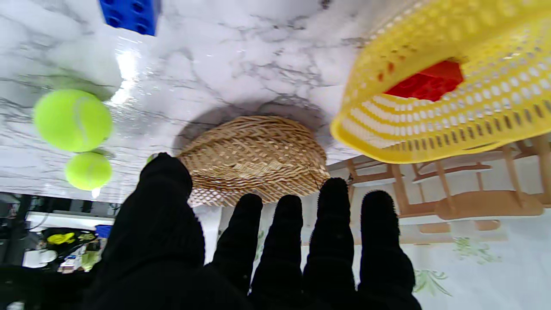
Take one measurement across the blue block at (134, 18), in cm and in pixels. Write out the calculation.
True size ~ 3.3 cm
Opposite edges: (103, 18), (157, 18)
Size in the image = 157 - 103 = 54 px
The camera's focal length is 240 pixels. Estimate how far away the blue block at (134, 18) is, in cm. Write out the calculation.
Distance = focal length * true size / size in the image = 240 * 3.3 / 54 = 14.7 cm
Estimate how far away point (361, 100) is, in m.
0.153
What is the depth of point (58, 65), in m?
0.213
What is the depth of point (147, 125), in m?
0.320
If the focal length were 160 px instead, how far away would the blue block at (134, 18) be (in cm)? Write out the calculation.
Distance = focal length * true size / size in the image = 160 * 3.3 / 54 = 9.8 cm
